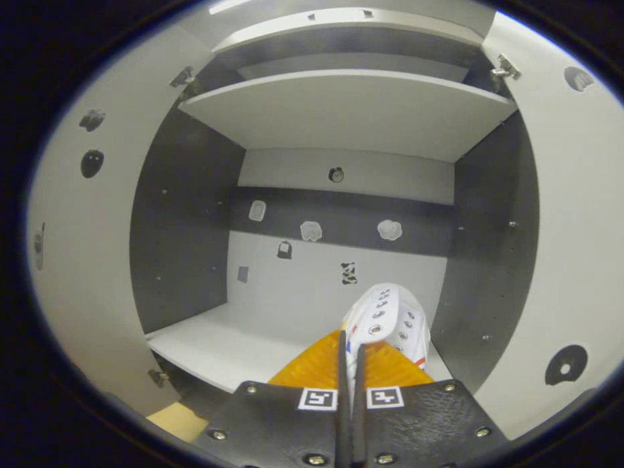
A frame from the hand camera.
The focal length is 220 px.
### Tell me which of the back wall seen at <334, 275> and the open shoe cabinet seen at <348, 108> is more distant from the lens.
The back wall

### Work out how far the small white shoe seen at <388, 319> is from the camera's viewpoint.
Roughly 12.8 cm

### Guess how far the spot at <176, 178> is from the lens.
Roughly 32.0 cm

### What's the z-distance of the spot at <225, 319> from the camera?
Roughly 43.7 cm

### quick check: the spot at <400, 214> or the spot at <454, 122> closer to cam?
The spot at <454, 122>

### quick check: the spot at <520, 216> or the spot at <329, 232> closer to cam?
The spot at <520, 216>

